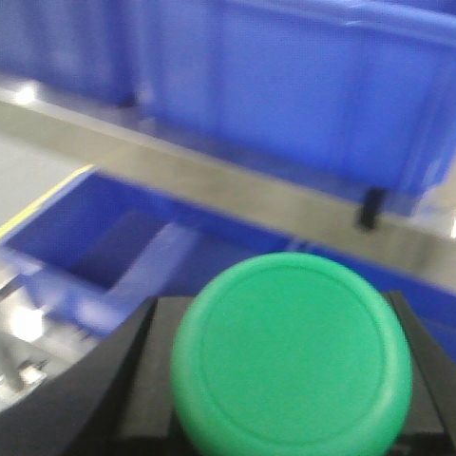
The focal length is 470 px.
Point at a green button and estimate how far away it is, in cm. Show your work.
Location: (292, 353)
Opposite edges: (172, 354), (409, 354)
Apparent size = 409 - 172 = 237 px
Real size ~ 4.2 cm
Depth = focal length * real size / apparent size = 470 * 4.2 / 237 = 8.3 cm
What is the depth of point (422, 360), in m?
0.092
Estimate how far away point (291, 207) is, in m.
0.433
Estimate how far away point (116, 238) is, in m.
1.084
